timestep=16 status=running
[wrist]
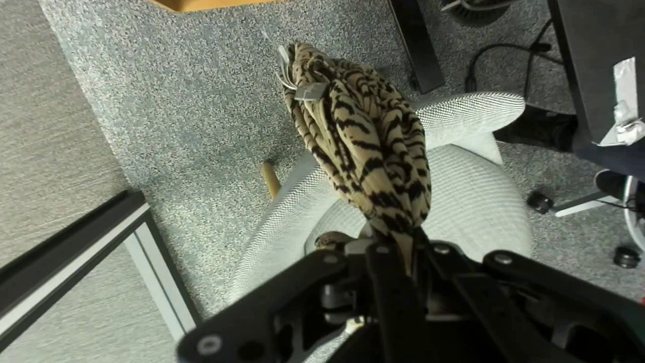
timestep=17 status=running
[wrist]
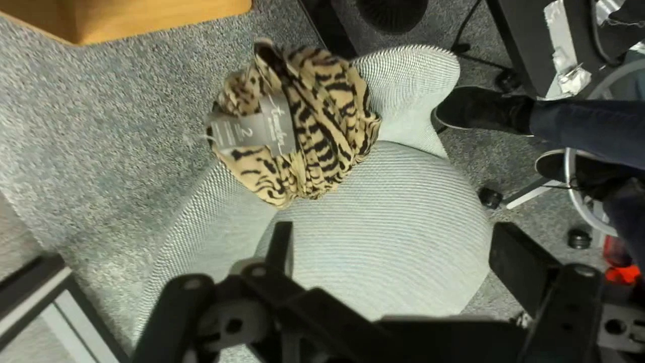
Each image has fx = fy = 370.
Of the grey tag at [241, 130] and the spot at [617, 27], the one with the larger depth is the spot at [617, 27].
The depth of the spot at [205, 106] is 103 centimetres.
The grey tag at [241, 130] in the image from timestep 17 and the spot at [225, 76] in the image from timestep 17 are 85 centimetres apart.
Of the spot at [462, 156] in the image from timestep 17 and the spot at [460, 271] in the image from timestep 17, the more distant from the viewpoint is the spot at [462, 156] in the image from timestep 17.
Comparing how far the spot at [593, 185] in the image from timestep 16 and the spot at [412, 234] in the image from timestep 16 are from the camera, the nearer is the spot at [412, 234] in the image from timestep 16.
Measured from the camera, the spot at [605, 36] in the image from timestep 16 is 35 centimetres away.
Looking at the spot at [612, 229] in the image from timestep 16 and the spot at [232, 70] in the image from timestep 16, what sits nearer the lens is the spot at [232, 70] in the image from timestep 16.
